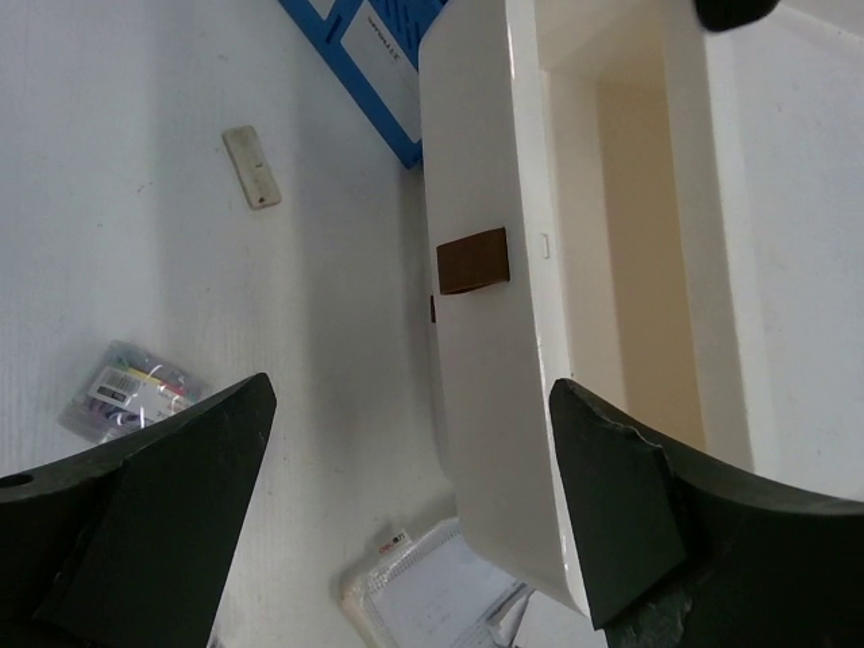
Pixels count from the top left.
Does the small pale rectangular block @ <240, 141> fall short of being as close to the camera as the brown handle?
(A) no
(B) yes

(B)

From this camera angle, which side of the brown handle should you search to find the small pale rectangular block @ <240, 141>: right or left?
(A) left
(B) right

(A)

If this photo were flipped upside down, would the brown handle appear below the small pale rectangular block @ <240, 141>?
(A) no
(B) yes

(A)

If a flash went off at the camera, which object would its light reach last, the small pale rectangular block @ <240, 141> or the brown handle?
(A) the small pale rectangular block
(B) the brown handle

(A)

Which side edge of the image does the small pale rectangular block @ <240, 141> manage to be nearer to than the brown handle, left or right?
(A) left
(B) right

(A)

